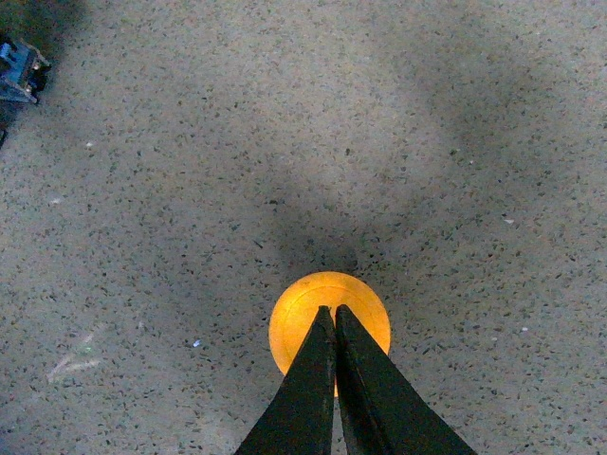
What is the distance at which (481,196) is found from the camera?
0.647ft

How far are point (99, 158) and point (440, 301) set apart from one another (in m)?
0.202

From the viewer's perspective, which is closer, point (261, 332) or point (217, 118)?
point (261, 332)

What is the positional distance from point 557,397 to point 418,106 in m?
0.161

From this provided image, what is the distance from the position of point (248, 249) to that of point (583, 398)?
0.173 meters

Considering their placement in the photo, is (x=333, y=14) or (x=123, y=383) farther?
(x=333, y=14)

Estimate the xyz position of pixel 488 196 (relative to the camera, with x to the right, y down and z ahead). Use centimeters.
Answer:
(9.7, -1.8, 19.7)

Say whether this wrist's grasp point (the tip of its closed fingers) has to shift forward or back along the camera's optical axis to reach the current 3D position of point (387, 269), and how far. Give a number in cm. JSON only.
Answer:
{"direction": "forward", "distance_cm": 9.1}

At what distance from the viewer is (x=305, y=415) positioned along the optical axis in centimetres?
6.3

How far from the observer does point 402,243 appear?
0.194m

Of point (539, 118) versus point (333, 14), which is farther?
point (333, 14)

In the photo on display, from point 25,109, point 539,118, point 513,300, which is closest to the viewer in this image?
point 513,300

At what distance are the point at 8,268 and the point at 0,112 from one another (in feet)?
0.322

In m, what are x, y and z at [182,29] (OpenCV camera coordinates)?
(-0.075, -0.125, 0.232)

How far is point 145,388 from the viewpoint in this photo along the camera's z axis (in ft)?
0.606

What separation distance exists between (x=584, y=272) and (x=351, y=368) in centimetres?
16.7

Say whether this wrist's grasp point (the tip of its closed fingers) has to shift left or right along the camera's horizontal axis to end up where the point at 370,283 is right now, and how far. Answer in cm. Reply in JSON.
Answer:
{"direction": "right", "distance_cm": 2.6}

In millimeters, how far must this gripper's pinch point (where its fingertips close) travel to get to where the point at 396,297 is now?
96

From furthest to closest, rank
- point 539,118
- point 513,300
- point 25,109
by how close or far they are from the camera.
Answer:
1. point 25,109
2. point 539,118
3. point 513,300

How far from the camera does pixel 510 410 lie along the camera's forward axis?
0.172 m

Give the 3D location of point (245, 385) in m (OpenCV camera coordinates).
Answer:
(-0.028, 0.074, 0.182)

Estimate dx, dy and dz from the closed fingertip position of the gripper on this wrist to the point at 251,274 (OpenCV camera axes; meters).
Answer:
(-0.035, -0.001, 0.094)

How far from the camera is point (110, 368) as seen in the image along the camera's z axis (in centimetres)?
18.8

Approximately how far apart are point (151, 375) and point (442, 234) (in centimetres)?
16.3

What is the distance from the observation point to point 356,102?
0.214 metres

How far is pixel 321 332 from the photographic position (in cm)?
8.5

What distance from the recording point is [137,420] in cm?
18.2
